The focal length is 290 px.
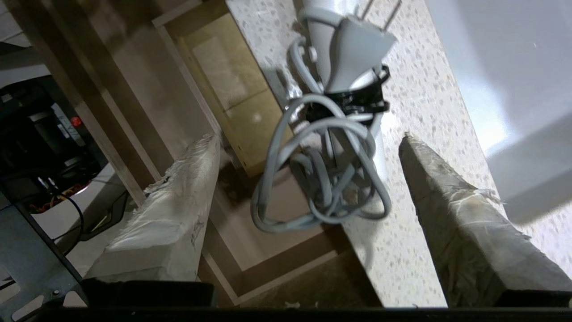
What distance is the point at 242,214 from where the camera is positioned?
80.0 centimetres

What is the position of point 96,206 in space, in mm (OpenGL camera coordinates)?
(-544, -126, -815)

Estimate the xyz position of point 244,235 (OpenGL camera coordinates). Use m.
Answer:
(-0.122, -0.207, -0.813)

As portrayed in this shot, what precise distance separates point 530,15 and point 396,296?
392mm

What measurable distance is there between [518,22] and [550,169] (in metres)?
0.192

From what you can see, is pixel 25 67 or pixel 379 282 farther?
pixel 25 67

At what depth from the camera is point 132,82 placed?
27.95 inches

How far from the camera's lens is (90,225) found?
0.827 metres

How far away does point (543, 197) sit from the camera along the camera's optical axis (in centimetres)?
31.9

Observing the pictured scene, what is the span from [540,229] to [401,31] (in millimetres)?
271

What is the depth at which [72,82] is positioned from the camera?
556 millimetres

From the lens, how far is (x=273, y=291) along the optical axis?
84.7 cm

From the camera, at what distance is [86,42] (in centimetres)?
63.8

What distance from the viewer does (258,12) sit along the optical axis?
0.209 m

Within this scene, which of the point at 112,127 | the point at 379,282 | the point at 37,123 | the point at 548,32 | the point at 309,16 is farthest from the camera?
the point at 37,123

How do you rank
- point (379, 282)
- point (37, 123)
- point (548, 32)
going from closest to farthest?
point (379, 282) < point (548, 32) < point (37, 123)

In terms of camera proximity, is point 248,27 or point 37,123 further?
point 37,123

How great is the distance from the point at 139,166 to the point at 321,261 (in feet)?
1.613

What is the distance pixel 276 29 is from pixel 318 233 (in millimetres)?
692

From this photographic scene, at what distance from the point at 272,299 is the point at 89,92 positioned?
2.302 ft

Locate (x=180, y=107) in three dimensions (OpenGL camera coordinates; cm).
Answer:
(-27.1, 14.0, -72.8)

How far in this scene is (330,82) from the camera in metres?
0.194
